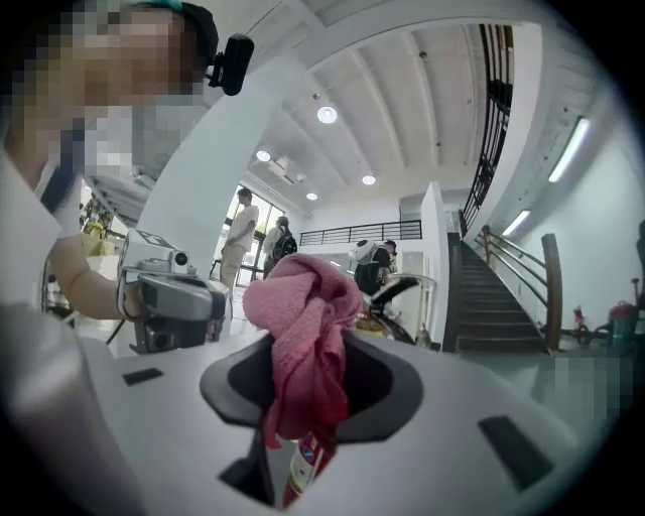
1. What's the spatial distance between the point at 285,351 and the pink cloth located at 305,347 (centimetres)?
The point at 285,351 and the pink cloth located at 305,347 are 1.2 centimetres apart.
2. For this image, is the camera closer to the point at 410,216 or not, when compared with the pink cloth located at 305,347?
no
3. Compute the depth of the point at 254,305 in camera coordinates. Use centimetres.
From the lens, the point at 254,305 is about 8.7 centimetres away.
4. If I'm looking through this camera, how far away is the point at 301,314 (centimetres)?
The image puts the point at 301,314 at a depth of 9.0 centimetres.
